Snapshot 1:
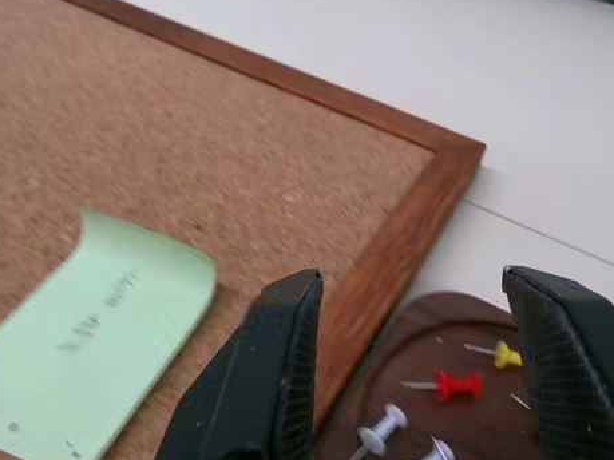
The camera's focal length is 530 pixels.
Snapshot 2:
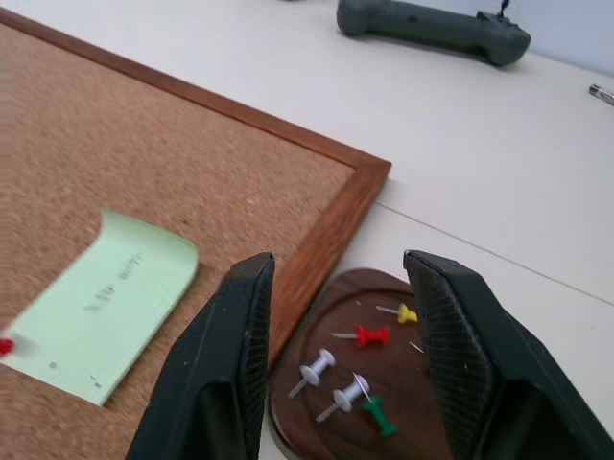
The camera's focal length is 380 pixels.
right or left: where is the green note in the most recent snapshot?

left

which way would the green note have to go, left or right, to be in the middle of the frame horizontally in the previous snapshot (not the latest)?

right

